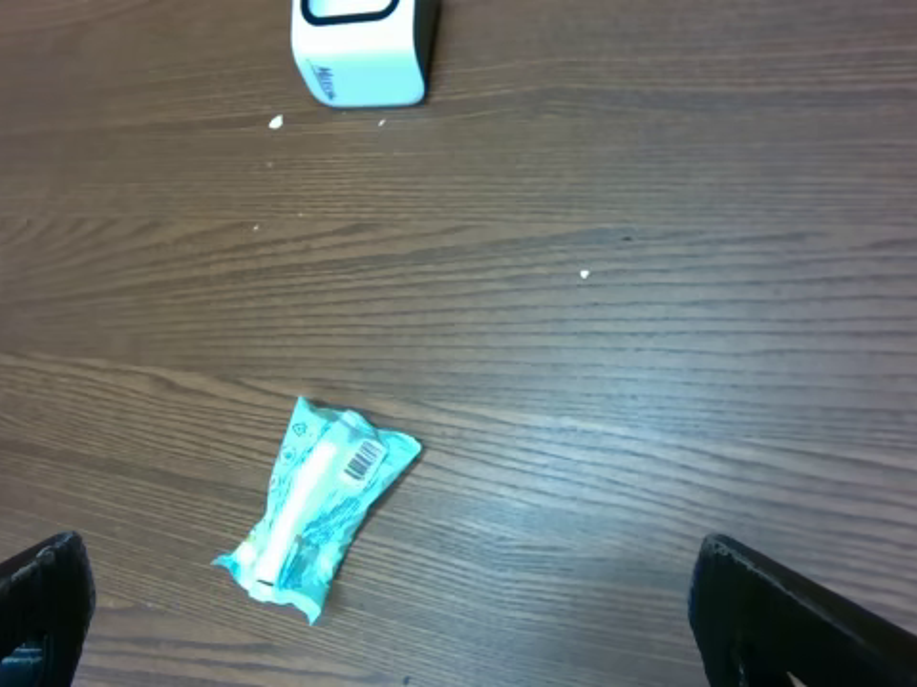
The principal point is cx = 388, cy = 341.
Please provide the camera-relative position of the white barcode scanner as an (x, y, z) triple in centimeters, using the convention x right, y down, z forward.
(-1.7, -19.9, 40.6)

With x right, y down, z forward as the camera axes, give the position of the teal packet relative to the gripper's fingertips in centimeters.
(-2.7, 3.6, 26.9)

